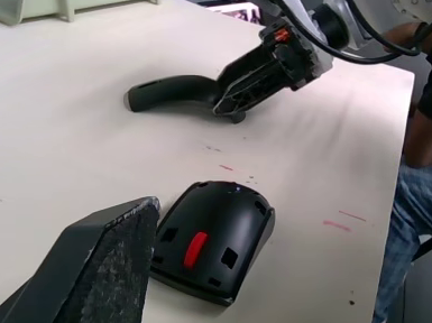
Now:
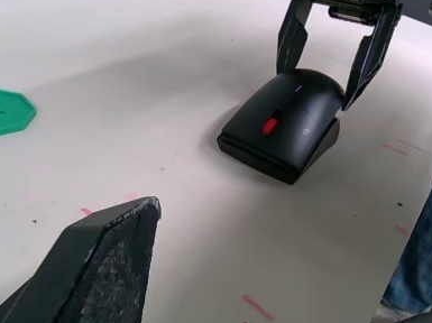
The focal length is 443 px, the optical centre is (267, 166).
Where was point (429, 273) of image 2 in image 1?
[378, 290]
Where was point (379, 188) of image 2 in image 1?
[328, 286]
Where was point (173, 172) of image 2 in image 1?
out of view
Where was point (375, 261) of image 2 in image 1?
out of view
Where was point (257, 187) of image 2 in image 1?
[192, 321]
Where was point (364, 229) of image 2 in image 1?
out of view
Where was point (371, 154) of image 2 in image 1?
[314, 238]
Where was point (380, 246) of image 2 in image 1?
out of view
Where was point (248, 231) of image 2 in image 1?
out of view
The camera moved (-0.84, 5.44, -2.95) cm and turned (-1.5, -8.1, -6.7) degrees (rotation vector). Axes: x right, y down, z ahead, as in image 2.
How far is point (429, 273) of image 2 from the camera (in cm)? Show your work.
Same point in image 1: (378, 290)
Lens distortion: small
With the camera's turn undone = (378, 290) rotated by (1.5, 8.1, 6.7) degrees = (431, 299)
Parallax in y = 299 − 273 = 26 px
Pixels from centre = 299 − 166 = 133 px
Depth = (focal length × move down − pixels from centre × move ahead) / parallax = (443 × 5.44 − 133 × (-2.95)) / 26 = (2409.92 − (-392.35)) / 26 = 2802.27 / 26 = 107.8 cm
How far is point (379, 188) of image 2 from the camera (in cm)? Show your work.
Same point in image 1: (328, 286)
Lens distortion: small
With the camera's turn undone = (328, 286) rotated by (1.5, 8.1, 6.7) degrees = (378, 287)
Parallax in y = 287 − 188 = 99 px
Pixels from centre = 287 − 166 = 121 px
Depth = (focal length × move down − pixels from centre × move ahead) / parallax = (443 × 5.44 − 121 × (-2.95)) / 99 = (2409.92 − (-356.95)) / 99 = 2766.87 / 99 = 27.9 cm
